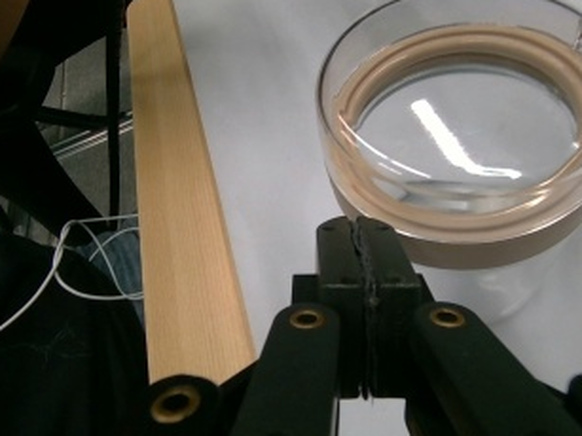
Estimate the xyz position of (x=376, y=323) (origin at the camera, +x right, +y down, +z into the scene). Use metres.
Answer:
(0.016, 0.020, 0.076)

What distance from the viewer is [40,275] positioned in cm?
28.7

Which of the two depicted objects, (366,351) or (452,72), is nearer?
(366,351)

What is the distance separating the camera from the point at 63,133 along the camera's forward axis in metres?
1.28

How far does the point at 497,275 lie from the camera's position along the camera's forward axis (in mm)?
180

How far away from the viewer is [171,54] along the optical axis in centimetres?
33.7

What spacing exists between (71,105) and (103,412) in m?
1.30

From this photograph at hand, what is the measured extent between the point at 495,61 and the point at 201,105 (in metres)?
0.21

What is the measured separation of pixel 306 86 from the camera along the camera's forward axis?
273 millimetres

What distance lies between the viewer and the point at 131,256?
0.32 m

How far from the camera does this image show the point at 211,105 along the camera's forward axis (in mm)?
291

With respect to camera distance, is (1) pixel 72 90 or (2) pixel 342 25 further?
(1) pixel 72 90

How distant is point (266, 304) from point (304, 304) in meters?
0.14

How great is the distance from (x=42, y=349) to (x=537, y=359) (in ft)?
0.89

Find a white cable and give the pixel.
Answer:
(57,260)

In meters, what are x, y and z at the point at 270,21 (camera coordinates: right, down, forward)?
(-0.015, -0.149, 0.316)

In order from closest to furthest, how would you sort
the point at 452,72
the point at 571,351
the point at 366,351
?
1. the point at 366,351
2. the point at 452,72
3. the point at 571,351

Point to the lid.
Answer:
[476, 118]

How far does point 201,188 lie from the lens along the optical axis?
263 mm
